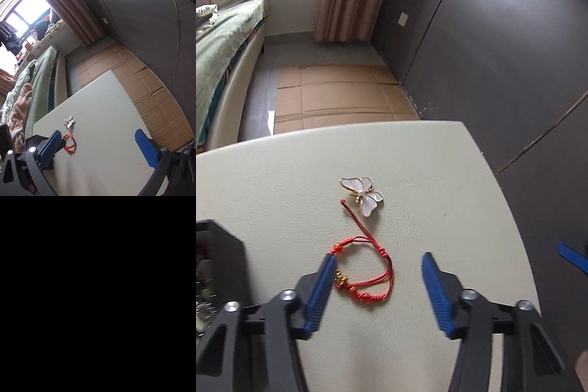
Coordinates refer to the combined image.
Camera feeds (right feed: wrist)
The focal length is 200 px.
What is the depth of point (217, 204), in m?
0.140
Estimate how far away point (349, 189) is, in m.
0.175
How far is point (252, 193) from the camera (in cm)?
15.4
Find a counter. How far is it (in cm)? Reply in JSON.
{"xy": [442, 180], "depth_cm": 21.0}
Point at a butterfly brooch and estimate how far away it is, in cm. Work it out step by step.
Location: (363, 195)
Edges: (351, 177), (375, 208)
Size in the image = sqrt((375 - 351)^2 + (208 - 177)^2) = 39 px
Physical size ≈ 3.6 cm
Depth = focal length * physical size / size in the image = 200 * 3.6 / 39 = 18.5 cm
